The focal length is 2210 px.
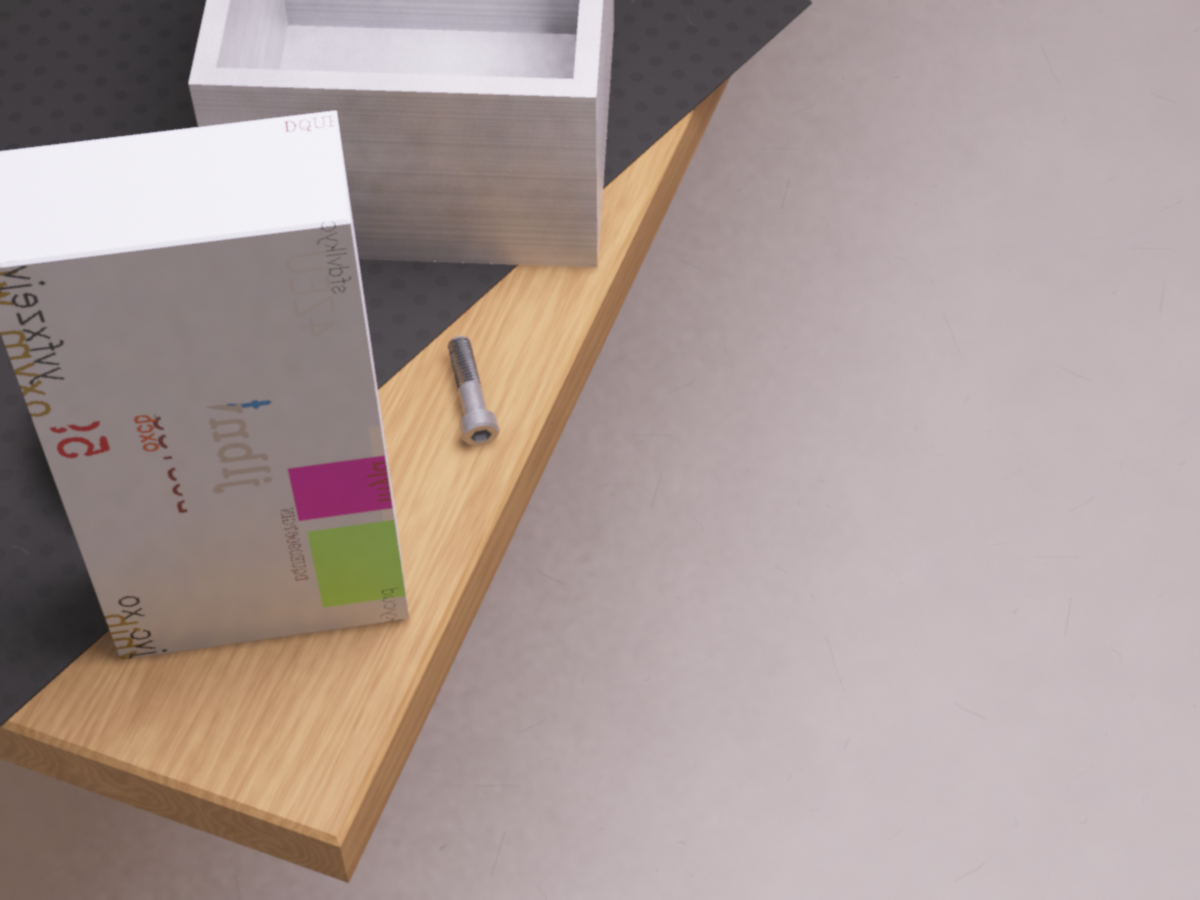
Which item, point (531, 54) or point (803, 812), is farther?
point (803, 812)

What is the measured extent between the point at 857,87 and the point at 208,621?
3.589 feet

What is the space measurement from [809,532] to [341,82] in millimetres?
787

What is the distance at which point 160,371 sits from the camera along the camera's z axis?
0.556m

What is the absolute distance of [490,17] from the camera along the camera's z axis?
0.807m

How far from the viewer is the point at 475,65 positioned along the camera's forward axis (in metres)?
0.803

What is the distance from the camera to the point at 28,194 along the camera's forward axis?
528mm

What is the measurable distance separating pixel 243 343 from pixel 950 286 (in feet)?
3.442

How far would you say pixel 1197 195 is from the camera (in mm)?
1591

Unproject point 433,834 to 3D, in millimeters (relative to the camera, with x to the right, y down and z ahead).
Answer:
(-98, 227, 1307)

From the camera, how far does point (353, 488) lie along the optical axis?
0.612 metres

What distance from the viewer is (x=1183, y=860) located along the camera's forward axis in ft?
4.247

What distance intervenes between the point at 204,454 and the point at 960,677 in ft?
2.805

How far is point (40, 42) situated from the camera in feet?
2.676

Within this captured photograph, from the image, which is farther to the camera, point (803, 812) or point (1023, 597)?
point (1023, 597)

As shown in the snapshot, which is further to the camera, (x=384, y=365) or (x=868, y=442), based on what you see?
(x=868, y=442)

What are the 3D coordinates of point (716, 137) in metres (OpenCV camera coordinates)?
(0.086, -0.229, 1.626)
